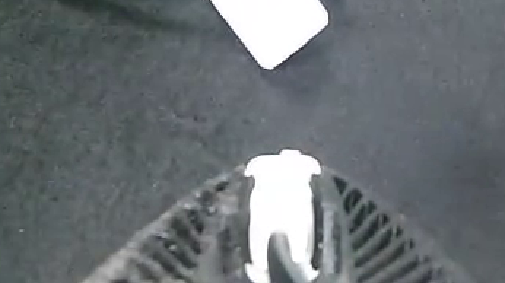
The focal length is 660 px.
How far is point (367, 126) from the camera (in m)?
0.252
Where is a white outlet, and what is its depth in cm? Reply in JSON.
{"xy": [263, 9], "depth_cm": 22.4}
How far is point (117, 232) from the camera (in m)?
0.231
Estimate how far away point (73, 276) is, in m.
0.227
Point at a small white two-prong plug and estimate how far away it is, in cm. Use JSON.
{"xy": [282, 183], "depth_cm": 12.5}
